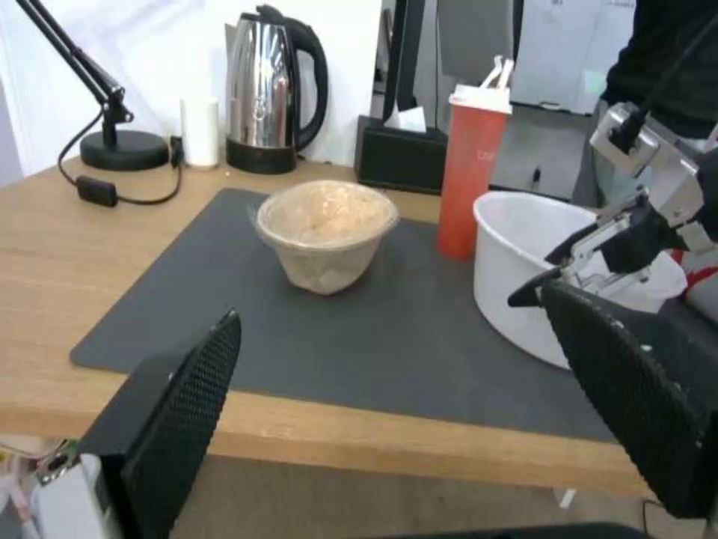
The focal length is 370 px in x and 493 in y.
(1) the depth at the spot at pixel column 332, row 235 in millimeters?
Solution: approximately 503 millimeters
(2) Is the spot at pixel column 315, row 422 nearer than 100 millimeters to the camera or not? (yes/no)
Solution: no
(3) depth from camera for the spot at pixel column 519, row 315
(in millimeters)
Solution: approximately 397 millimeters
